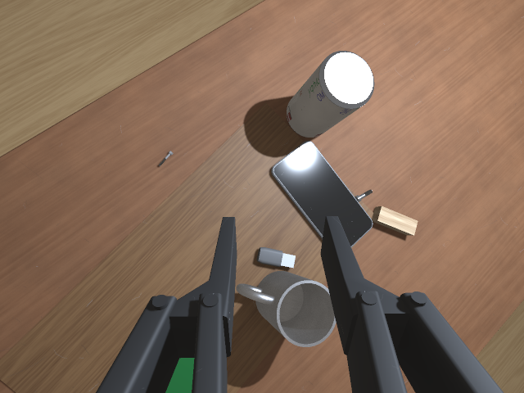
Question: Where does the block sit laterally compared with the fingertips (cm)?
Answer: The lateral offset of the block from the gripper fingertips is 18.6 cm to the right.

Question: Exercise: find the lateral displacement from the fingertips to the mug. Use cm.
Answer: The side offset from the fingertips to the mug works out to 4.1 cm to the right.

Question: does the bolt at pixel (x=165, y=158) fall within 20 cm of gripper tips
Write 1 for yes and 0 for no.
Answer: 0

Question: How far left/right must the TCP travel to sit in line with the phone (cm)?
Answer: The lateral offset of the phone from the gripper fingertips is 7.8 cm to the right.

